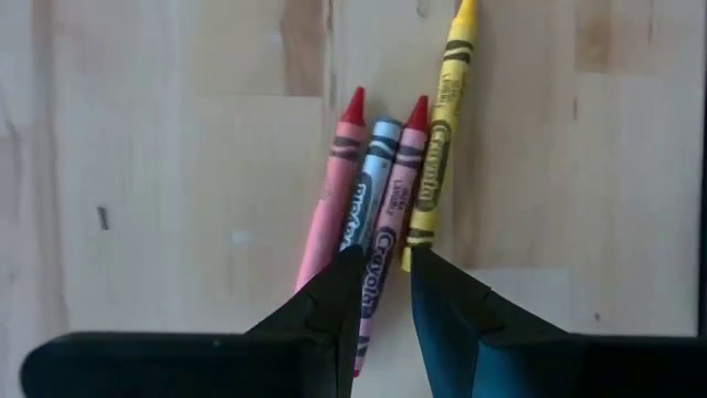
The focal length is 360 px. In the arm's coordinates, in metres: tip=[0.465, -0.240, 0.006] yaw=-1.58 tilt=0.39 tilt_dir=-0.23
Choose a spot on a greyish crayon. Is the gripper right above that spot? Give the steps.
Greyish crayon: pixel (369, 188)
Going straight down, the gripper lands at: (387, 263)
Error right in the picture: about -0.006 m
Error up in the picture: about 0.024 m
Picture right, in the arm's axes = (cos(yaw), sin(yaw)) = (cos(-1.58), sin(-1.58)) = (-0.009, -1.000)
Picture up, in the arm's axes = (-sin(yaw), cos(yaw)) = (1.000, -0.009)
Move = error right * picture right + error up * picture up = -0.006 * (-0.009, -1.000) + 0.024 * (1.000, -0.009) = (0.024, 0.006) m
Target = tip + move = (0.465, -0.240) + (0.024, 0.006) = (0.489, -0.234) m
Length of the move = sqrt(0.024^2 + 0.006^2) = 0.025 m
Lined up (within 0.02 m)? 0.025 >= 0.02, so no
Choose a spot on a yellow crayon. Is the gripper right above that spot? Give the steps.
Yellow crayon: pixel (462, 32)
Going straight down, the gripper lands at: (387, 263)
Error right in the picture: about 0.024 m
Error up in the picture: about 0.073 m
Picture right, in the arm's axes = (cos(yaw), sin(yaw)) = (cos(-1.58), sin(-1.58)) = (-0.009, -1.000)
Picture up, in the arm's axes = (-sin(yaw), cos(yaw)) = (1.000, -0.009)
Move = error right * picture right + error up * picture up = 0.024 * (-0.009, -1.000) + 0.073 * (1.000, -0.009) = (0.073, -0.025) m
Target = tip + move = (0.465, -0.240) + (0.073, -0.025) = (0.538, -0.265) m
Length of the move = sqrt(0.073^2 + (-0.025)^2) = 0.077 m
Lined up (within 0.02 m)? 0.077 >= 0.02, so no
